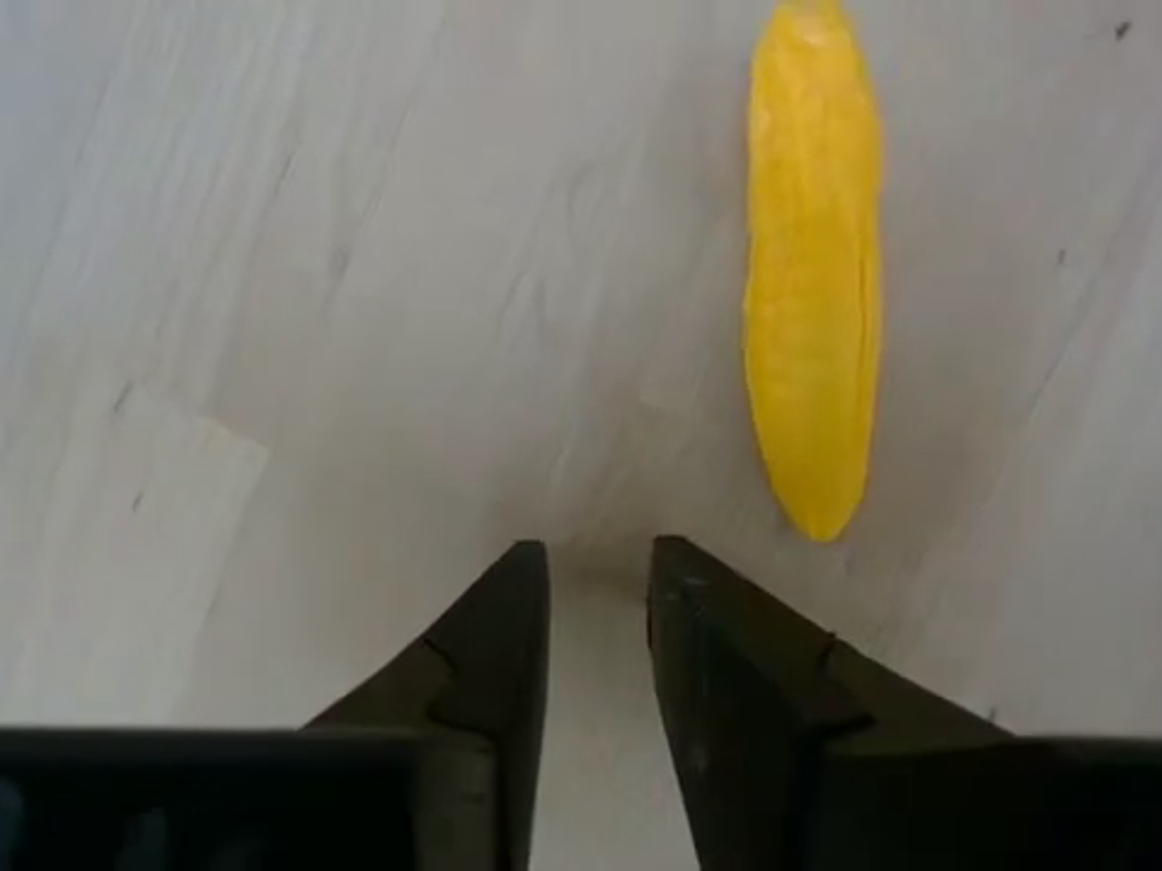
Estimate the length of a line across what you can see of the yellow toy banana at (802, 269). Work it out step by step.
Real size ≈ 1.5 cm
Edges: (749, 269), (880, 271)
Size in the image = √((880 − 749)² + (271 − 269)²) = 131 px
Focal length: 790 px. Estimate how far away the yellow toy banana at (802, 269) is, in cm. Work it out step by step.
Depth = focal length × real size / size in the image = 790 × 1.5 / 131 = 9.0 cm
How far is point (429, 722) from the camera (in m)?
0.060
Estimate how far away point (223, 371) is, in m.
0.111
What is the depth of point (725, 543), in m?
0.102
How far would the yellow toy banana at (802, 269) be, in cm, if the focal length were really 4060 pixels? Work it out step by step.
Depth = focal length × real size / size in the image = 4060 × 1.5 / 131 = 46.5 cm
